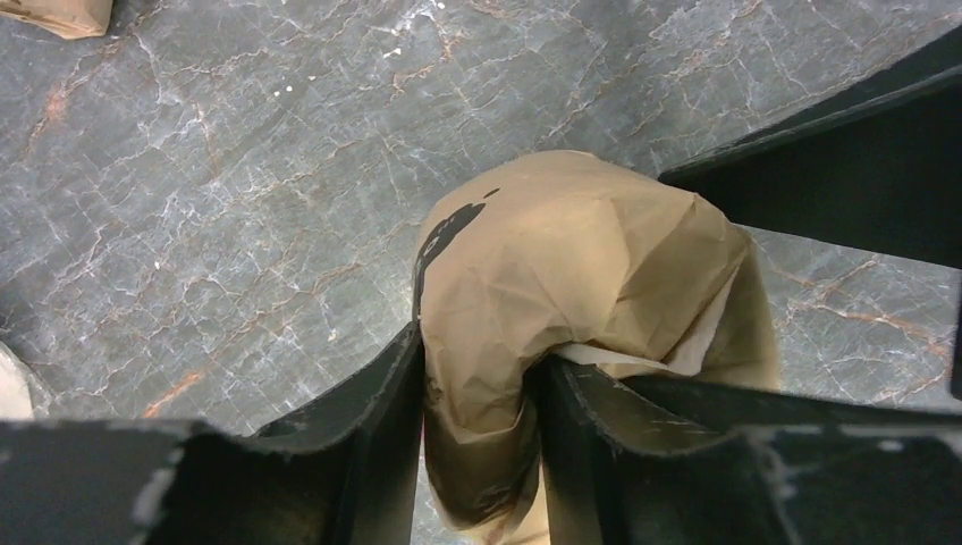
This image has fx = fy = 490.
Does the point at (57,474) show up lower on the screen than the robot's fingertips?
Yes.

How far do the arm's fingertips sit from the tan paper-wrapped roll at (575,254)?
5.4 centimetres, roughly.

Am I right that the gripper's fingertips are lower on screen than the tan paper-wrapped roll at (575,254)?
Yes.

